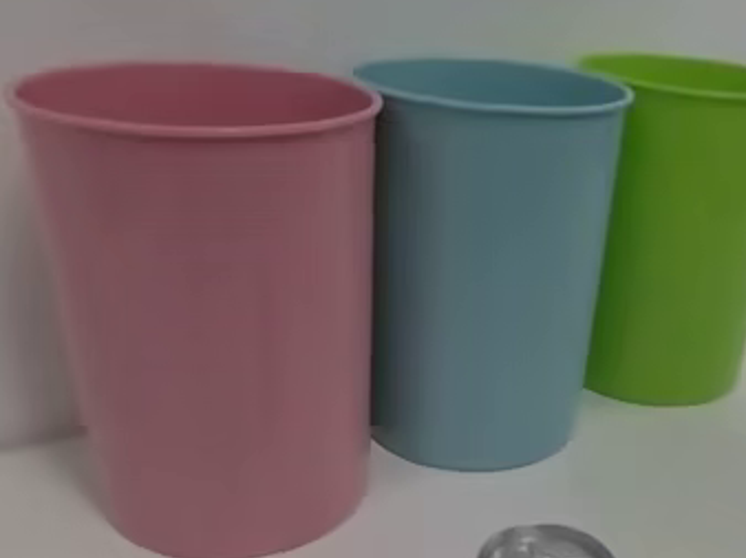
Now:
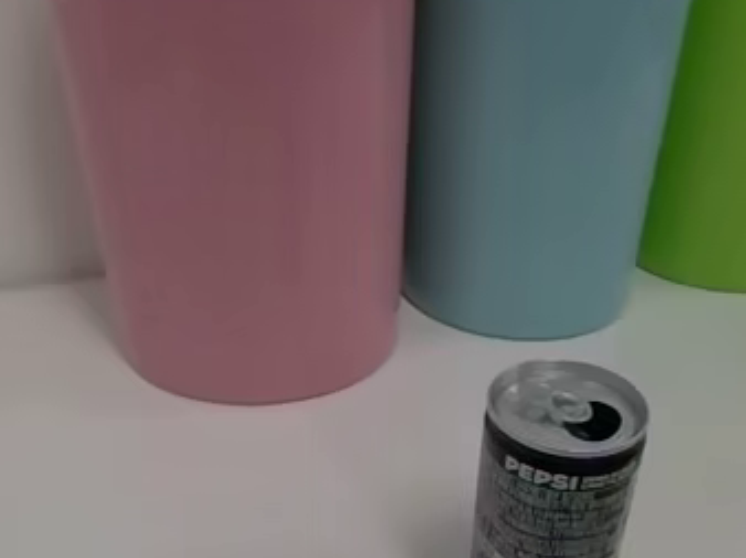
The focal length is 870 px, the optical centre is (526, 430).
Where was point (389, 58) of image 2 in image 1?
[355, 243]
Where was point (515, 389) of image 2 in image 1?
[498, 554]
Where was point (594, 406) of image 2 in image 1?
out of view
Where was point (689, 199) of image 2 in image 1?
[627, 327]
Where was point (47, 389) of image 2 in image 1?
out of view
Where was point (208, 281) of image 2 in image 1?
[196, 452]
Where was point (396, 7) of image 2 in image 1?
[360, 200]
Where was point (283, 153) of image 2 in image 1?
[264, 336]
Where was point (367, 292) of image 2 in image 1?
[341, 446]
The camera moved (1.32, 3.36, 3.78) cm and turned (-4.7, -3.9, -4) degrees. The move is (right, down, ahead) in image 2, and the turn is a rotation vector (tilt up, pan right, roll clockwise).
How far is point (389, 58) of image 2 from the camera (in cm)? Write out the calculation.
In image 1: (355, 243)
Lens distortion: small
Corrected for the turn = (355, 243) rotated by (4.7, 3.9, 4) degrees = (429, 160)
Parallax in y = 160 - 58 = 102 px
Pixels from centre = 160 - 430 = -270 px
Depth = (focal length · move down - pixels from centre · move ahead) / parallax = (870 · 3.36 - (-270) · 3.78) / 102 = (2923.2 - (-1020.6)) / 102 = 3943.8 / 102 = 38.7 cm
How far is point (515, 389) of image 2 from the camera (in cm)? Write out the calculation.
In image 1: (498, 554)
Lens distortion: small
Corrected for the turn = (498, 554) rotated by (4.7, 3.9, 4) degrees = (551, 482)
Parallax in y = 482 - 389 = 93 px
Pixels from centre = 482 - 430 = 52 px
Depth = (focal length · move down - pixels from centre · move ahead) / parallax = (870 · 3.36 - 52 · 3.78) / 93 = (2923.2 - 196.56) / 93 = 2726.64 / 93 = 29.3 cm
